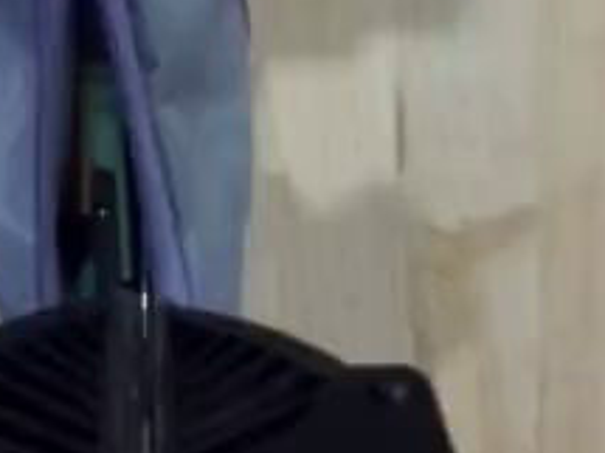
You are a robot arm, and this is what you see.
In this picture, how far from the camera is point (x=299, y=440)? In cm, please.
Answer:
15.6 cm.
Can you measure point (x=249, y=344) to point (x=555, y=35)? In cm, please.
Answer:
21.8 cm.
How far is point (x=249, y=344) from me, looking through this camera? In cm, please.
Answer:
17.5 cm.
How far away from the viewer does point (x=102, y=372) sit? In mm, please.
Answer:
166 mm.
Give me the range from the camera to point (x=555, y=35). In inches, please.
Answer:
14.0 in.
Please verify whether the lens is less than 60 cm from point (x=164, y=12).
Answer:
Yep.
